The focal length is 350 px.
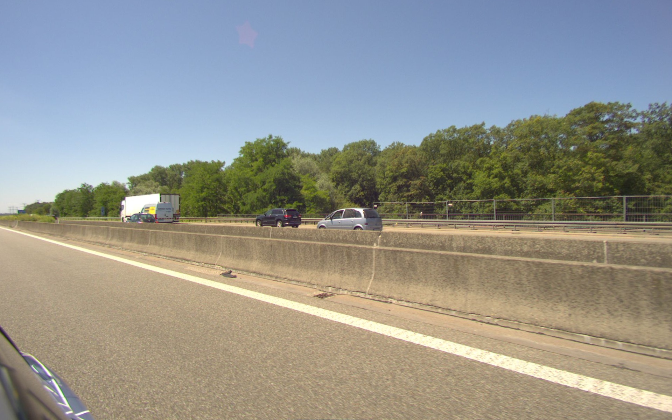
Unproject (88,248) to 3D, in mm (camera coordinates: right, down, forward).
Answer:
(-11002, 1766, 15880)

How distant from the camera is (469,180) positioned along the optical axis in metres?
68.3

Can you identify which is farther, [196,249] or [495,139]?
[495,139]

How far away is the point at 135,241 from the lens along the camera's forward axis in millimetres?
13636

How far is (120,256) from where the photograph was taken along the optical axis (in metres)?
12.4

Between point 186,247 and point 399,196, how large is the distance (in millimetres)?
68823

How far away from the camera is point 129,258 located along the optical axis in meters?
11.8

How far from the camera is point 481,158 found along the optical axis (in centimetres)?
7523

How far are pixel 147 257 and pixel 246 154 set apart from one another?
46801 mm

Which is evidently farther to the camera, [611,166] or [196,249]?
[611,166]

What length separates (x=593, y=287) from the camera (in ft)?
12.8

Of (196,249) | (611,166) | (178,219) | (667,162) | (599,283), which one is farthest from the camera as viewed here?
(667,162)

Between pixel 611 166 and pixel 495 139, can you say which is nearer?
pixel 611 166

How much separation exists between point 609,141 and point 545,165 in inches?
438

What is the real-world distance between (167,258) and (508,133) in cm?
7267

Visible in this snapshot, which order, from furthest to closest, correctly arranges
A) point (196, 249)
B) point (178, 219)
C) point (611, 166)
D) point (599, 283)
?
1. point (611, 166)
2. point (178, 219)
3. point (196, 249)
4. point (599, 283)

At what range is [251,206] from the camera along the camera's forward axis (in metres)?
51.8

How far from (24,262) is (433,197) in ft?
217

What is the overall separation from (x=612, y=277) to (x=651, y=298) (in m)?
0.36

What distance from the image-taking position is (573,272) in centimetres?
407

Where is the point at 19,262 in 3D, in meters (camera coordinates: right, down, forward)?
(-10.00, 1.68, 11.20)

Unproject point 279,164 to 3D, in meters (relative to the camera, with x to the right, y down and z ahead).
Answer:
(-8.23, -6.93, 56.10)

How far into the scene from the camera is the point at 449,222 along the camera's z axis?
25.3 meters
